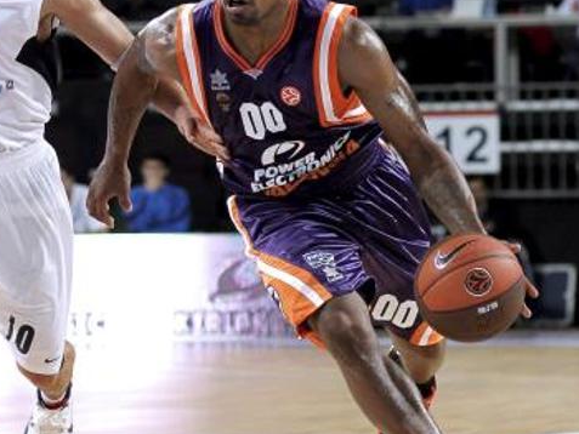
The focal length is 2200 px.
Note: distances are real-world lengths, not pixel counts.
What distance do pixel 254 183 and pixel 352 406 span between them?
438 centimetres

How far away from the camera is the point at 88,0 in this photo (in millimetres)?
7628

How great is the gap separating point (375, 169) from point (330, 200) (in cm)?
26

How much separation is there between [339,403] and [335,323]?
17.0 ft

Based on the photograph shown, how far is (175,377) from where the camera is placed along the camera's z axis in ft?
46.0

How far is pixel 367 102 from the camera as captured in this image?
6968 millimetres

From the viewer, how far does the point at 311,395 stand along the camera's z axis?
41.1 ft

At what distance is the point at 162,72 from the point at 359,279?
3.21 feet

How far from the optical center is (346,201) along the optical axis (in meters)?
7.55

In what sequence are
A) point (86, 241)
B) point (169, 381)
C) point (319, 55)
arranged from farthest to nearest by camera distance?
point (86, 241) → point (169, 381) → point (319, 55)

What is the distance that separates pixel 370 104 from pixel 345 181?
0.65 metres

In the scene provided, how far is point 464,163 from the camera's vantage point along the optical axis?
19.3m

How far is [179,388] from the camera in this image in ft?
43.0

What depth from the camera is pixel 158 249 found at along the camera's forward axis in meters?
17.5

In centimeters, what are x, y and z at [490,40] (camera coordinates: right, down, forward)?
(186, -163, 2040)

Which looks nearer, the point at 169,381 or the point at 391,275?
the point at 391,275

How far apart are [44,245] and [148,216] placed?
1095cm

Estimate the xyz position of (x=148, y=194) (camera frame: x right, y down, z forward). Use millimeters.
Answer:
(-1192, -190, 18623)

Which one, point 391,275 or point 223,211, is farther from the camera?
point 223,211

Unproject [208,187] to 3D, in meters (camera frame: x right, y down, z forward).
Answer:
(-0.75, -0.28, 20.41)

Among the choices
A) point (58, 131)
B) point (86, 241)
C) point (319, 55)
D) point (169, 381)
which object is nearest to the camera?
point (319, 55)

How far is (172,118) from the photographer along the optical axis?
285 inches

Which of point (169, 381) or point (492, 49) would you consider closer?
point (169, 381)
